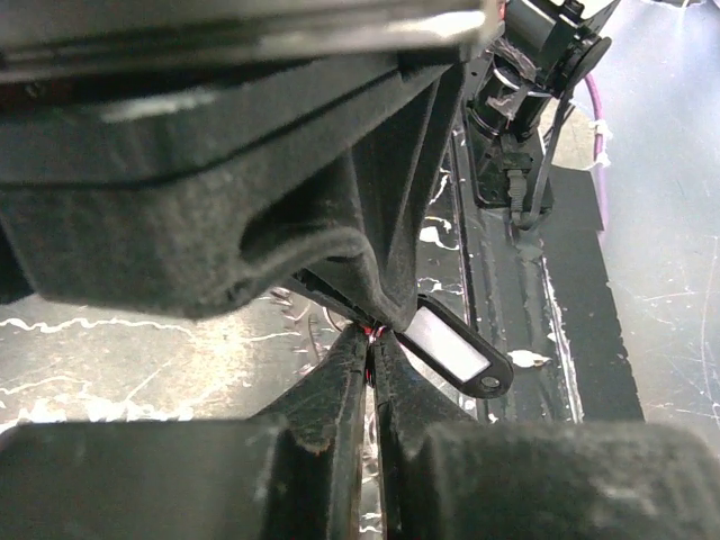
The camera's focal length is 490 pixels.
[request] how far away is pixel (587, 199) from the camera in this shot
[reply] 43 cm
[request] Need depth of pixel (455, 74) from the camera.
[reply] 11 cm
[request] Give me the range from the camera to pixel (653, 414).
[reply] 35 cm
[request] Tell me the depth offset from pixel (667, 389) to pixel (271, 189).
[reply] -31 cm
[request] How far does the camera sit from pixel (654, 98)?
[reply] 51 cm
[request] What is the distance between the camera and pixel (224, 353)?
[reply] 33 cm
